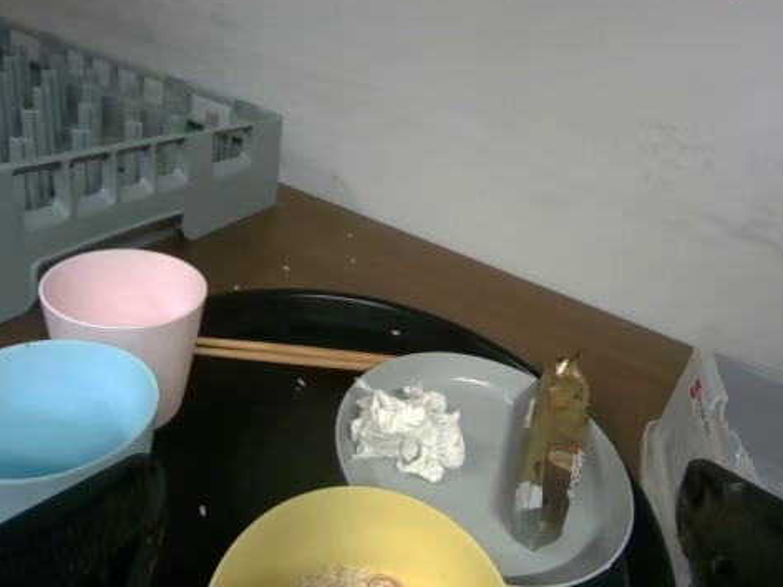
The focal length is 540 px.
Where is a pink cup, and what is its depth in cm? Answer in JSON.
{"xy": [121, 295], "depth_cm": 30.2}
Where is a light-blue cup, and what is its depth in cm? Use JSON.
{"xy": [42, 412], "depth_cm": 22.6}
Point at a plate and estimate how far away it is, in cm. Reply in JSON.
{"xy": [486, 388], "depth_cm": 40.7}
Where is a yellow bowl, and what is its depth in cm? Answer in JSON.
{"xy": [354, 528], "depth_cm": 24.2}
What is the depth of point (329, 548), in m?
0.24
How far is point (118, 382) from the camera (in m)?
0.23
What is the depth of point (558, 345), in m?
0.52
